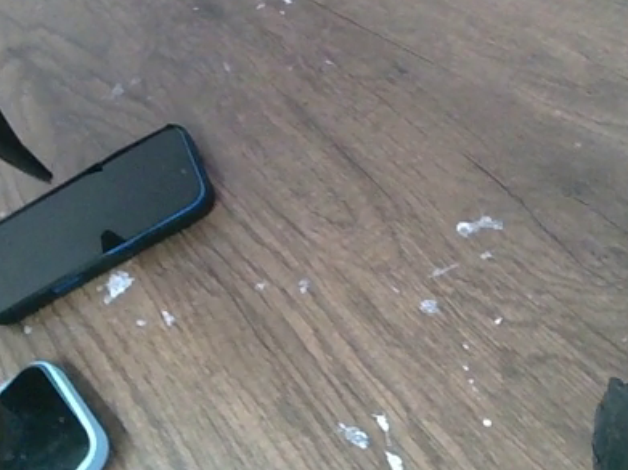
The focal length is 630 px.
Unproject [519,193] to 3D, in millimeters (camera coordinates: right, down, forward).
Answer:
(100, -21, 309)

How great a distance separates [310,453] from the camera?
276mm

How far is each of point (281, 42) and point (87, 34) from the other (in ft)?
0.59

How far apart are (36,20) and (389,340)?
436mm

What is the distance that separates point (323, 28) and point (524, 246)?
207 mm

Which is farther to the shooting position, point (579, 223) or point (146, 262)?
point (146, 262)

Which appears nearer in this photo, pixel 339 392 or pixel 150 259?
pixel 339 392

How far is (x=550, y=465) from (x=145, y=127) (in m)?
0.31

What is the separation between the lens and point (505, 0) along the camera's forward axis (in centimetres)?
37.6

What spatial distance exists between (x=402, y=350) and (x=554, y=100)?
0.515ft

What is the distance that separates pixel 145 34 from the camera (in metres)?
0.47

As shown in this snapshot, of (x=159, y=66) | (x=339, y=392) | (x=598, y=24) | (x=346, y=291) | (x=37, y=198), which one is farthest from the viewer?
(x=159, y=66)

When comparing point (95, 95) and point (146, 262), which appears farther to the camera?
point (95, 95)

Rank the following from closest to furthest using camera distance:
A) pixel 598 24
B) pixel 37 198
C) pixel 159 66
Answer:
pixel 598 24, pixel 37 198, pixel 159 66

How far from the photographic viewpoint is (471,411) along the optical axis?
265mm

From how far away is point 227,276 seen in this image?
0.33m

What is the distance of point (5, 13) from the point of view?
1.807 feet

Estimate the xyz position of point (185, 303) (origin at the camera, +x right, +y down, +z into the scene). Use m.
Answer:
(-0.068, 0.036, 0.333)

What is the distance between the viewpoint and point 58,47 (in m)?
0.49

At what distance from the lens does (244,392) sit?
0.979 ft

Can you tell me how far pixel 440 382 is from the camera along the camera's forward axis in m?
0.28

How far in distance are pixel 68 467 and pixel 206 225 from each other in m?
0.14

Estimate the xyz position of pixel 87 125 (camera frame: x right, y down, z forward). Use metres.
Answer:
(-0.160, -0.077, 0.433)
